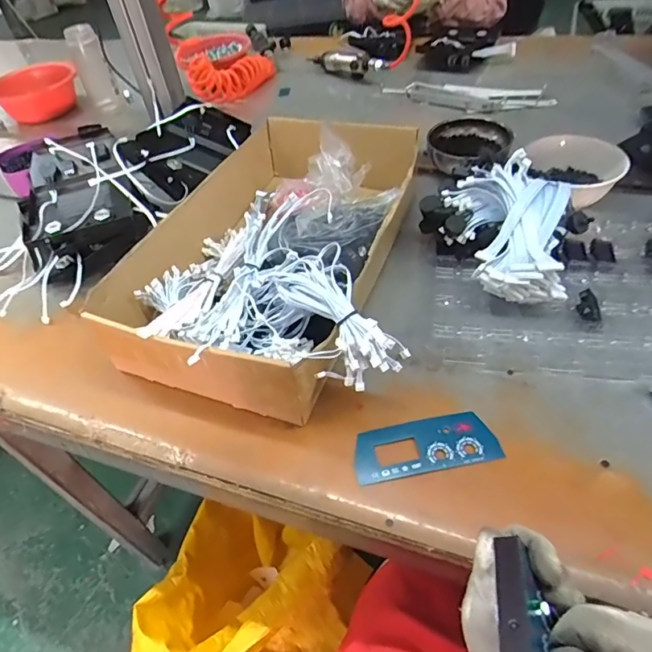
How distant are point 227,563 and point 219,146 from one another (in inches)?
30.59

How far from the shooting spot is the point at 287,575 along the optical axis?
671 mm

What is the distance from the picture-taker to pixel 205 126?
0.889 m

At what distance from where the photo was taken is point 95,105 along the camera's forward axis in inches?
46.52

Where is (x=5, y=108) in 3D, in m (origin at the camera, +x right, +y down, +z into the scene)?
(-0.798, -0.538, 1.180)

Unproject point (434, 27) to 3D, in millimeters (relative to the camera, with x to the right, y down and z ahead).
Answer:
(314, -867, 1448)

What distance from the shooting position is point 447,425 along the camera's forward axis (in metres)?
0.492

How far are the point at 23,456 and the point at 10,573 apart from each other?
0.709 m

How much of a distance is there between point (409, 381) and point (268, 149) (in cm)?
52.9

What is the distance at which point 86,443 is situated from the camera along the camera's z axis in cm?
52.7

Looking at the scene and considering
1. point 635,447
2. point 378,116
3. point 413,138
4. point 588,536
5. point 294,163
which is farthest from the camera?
point 378,116

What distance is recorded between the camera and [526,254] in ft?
1.851

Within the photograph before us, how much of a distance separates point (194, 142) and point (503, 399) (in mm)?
686

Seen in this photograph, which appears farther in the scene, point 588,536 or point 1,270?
point 1,270

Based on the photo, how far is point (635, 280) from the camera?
0.600 metres

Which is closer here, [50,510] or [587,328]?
[587,328]

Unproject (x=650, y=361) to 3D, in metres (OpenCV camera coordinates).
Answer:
(0.347, 0.040, 0.518)

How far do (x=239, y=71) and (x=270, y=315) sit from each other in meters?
0.875

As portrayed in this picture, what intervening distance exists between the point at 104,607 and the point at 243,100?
1.276m

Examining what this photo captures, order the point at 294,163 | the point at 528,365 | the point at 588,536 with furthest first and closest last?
the point at 294,163 → the point at 528,365 → the point at 588,536

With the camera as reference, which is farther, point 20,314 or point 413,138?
point 413,138

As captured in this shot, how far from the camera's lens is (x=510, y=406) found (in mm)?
507

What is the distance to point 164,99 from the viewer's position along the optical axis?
3.062ft
